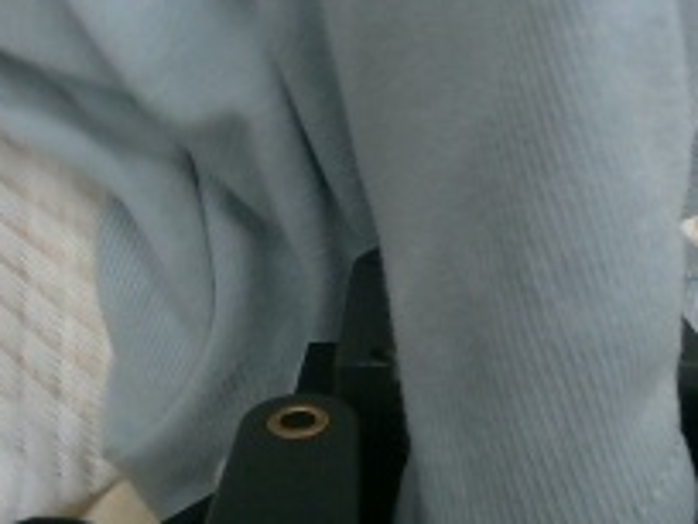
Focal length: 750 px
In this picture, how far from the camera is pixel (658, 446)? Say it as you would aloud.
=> Seven centimetres
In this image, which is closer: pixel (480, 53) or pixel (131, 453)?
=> Pixel (480, 53)
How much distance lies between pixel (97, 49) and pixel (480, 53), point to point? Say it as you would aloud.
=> Seven centimetres
